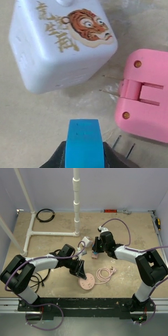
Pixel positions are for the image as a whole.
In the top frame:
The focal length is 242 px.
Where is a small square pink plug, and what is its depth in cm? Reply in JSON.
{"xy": [158, 94], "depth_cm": 17.5}
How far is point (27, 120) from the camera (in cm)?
22.8
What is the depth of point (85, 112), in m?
0.210
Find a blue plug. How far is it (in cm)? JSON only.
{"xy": [84, 158], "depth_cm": 9.8}
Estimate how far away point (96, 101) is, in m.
0.207
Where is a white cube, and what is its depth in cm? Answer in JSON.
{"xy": [63, 37], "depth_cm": 14.5}
